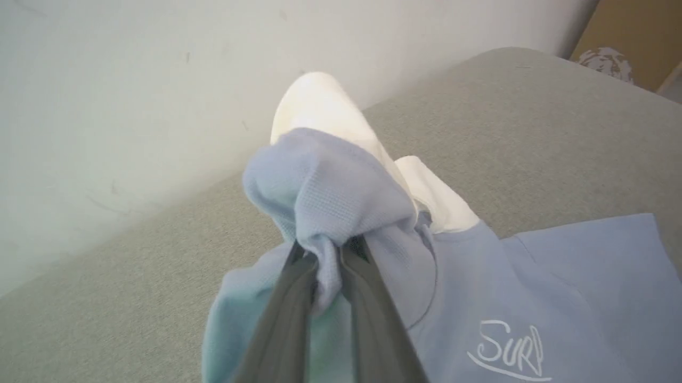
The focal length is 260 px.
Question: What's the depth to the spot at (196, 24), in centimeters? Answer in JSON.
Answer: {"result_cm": 32.4}

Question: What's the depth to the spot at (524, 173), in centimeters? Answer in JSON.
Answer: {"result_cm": 28.9}

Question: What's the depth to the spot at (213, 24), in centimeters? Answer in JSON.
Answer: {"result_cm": 33.3}

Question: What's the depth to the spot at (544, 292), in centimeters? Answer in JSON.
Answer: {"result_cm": 19.9}

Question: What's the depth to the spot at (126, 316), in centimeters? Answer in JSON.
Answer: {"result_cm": 23.9}

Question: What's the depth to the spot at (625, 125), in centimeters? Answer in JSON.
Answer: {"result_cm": 33.0}

